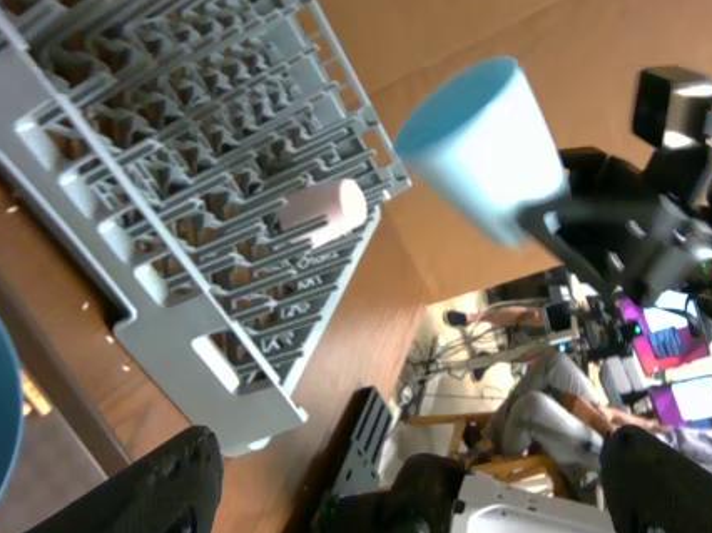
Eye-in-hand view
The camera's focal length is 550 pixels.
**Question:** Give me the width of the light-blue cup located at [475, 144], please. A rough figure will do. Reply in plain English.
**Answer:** roughly 8 centimetres

